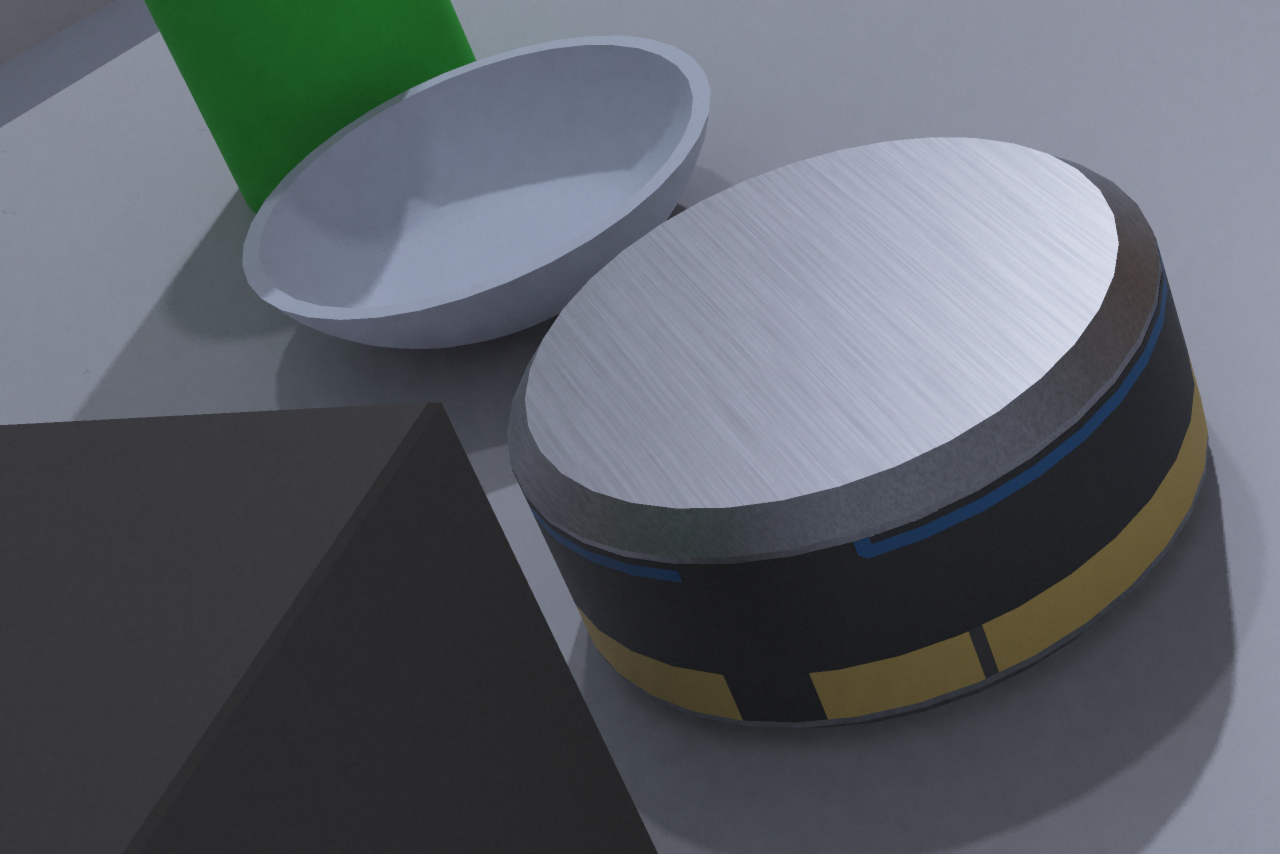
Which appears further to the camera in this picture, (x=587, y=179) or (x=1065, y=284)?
(x=587, y=179)

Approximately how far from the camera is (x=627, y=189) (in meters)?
0.432

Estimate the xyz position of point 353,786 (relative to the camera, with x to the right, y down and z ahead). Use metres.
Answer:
(-0.026, 0.033, 0.234)

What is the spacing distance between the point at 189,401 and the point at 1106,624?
0.183 meters

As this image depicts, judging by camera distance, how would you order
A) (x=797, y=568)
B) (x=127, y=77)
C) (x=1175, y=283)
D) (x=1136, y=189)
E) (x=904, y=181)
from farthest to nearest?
(x=127, y=77) > (x=1136, y=189) > (x=1175, y=283) > (x=904, y=181) > (x=797, y=568)

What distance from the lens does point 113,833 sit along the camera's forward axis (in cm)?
21.1

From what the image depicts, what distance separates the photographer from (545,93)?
0.450 meters

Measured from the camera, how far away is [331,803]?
23.1 cm

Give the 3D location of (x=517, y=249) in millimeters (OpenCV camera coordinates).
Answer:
(-20, -29, 429)

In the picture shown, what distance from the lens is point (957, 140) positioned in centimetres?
34.4

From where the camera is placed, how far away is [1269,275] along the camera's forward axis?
35.6cm

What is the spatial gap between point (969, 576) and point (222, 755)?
106 millimetres

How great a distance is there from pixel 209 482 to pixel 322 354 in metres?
0.183

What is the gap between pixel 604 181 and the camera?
1.436ft

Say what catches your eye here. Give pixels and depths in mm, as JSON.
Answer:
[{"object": "bowl", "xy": [482, 193], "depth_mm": 449}]

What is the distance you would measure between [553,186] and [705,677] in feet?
0.501

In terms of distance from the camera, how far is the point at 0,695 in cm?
23.3

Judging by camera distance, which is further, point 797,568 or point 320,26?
point 320,26
